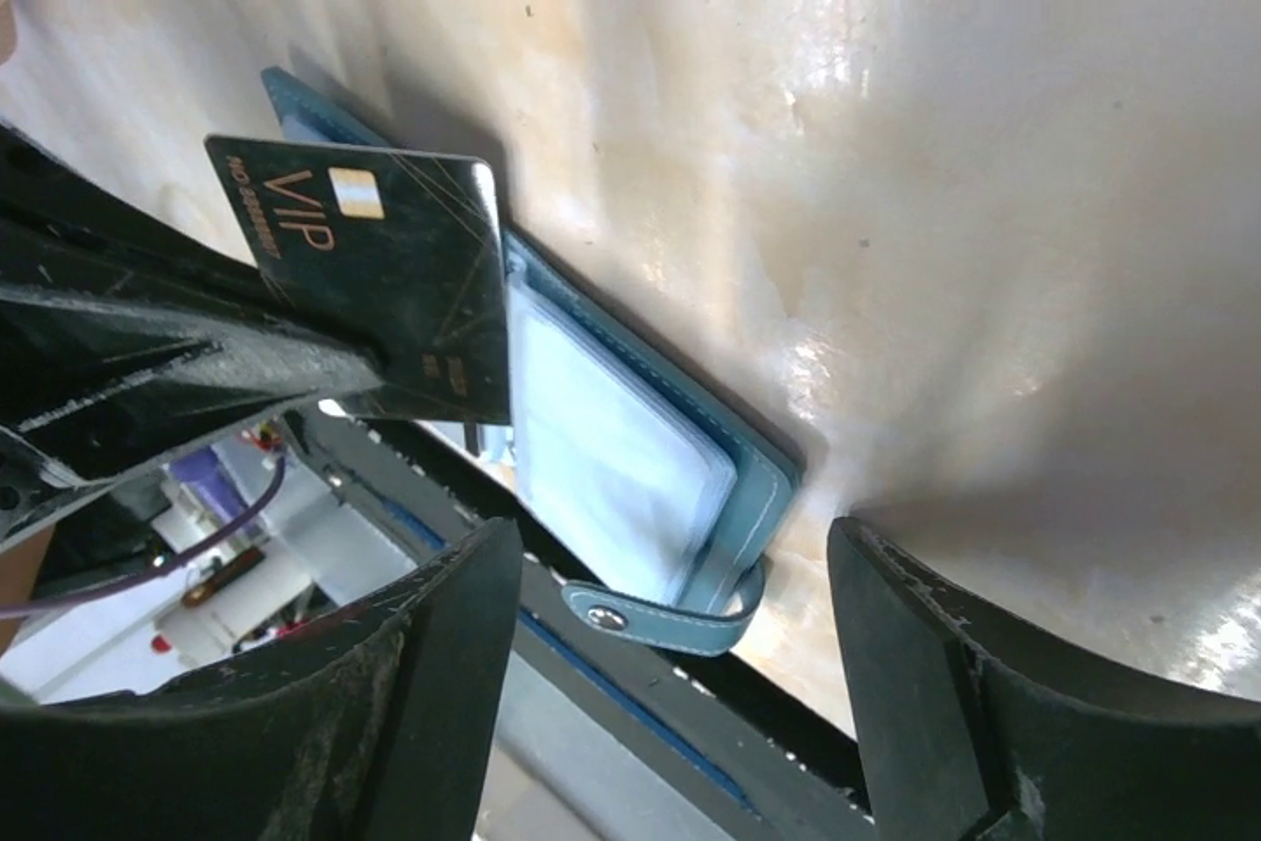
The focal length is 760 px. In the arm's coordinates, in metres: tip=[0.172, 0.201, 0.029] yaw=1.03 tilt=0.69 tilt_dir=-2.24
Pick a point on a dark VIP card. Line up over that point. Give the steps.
Dark VIP card: pixel (368, 219)
Spot straight below the gripper: (709, 498)
Gap right in the picture: about -0.082 m
Gap up in the picture: about 0.038 m
Picture right, in the arm's axes = (cos(yaw), sin(yaw)) = (cos(1.03), sin(1.03)) = (0.515, 0.857)
Picture up, in the arm's axes = (-sin(yaw), cos(yaw)) = (-0.857, 0.515)
Move = gap right * picture right + gap up * picture up = -0.082 * (0.515, 0.857) + 0.038 * (-0.857, 0.515) = (-0.075, -0.051) m
Target = tip + move = (0.172, 0.201) + (-0.075, -0.051) = (0.097, 0.150) m
Distance to move = sqrt((-0.075)^2 + (-0.051)^2) = 0.091 m
Lined up before moving (within 0.02 m)? 0.091 >= 0.02, so no
